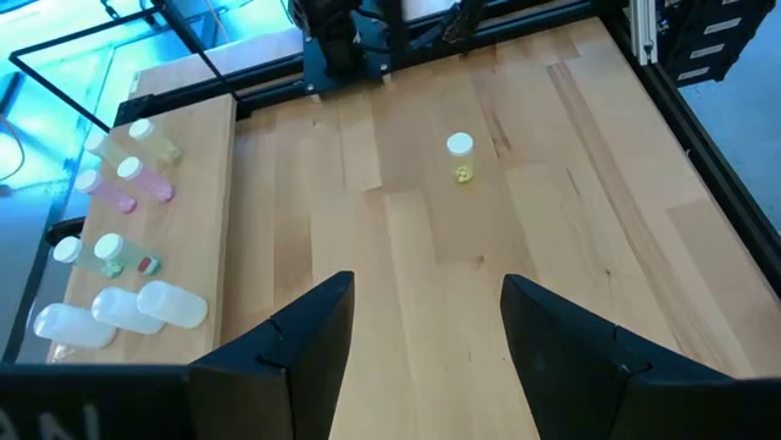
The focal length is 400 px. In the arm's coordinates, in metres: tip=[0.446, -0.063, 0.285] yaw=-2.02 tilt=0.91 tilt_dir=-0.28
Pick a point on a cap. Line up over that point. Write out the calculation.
Cap: at (68, 246)
Where the gripper would land: (473, 409)
Offset right in the image ≈ -0.388 m
Offset up in the image ≈ 0.146 m
Image right, in the arm's axes = (cos(yaw), sin(yaw)) = (cos(-2.02), sin(-2.02)) = (-0.434, -0.901)
Image up, in the arm's axes = (-sin(yaw), cos(yaw)) = (0.901, -0.434)
Move = offset right × image right + offset up × image up = -0.388 × (-0.434, -0.901) + 0.146 × (0.901, -0.434) = (0.300, 0.286) m
Goal = tip + move = (0.446, -0.063) + (0.300, 0.286) = (0.746, 0.223) m
Distance to move = √(0.300² + 0.286²) = 0.414 m
Lined up to begin with (within 0.02 m)? 0.414 ≥ 0.02, so no
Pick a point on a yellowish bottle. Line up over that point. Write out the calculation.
Yellowish bottle: at (459, 141)
Where the gripper would land: (473, 409)
Offset right in the image ≈ 0.013 m (as if seen from straight overhead; perspective puts the point's pixel left of the landing spot)
Offset up in the image ≈ 0.263 m
Image right, in the arm's axes = (cos(yaw), sin(yaw)) = (cos(-2.02), sin(-2.02)) = (-0.434, -0.901)
Image up, in the arm's axes = (-sin(yaw), cos(yaw)) = (0.901, -0.434)
Move = offset right × image right + offset up × image up = 0.013 × (-0.434, -0.901) + 0.263 × (0.901, -0.434) = (0.231, -0.126) m
Goal = tip + move = (0.446, -0.063) + (0.231, -0.126) = (0.677, -0.189) m
Distance to move = √(0.231² + (-0.126)²) = 0.263 m
Lined up to begin with (within 0.02 m)? 0.263 ≥ 0.02, so no
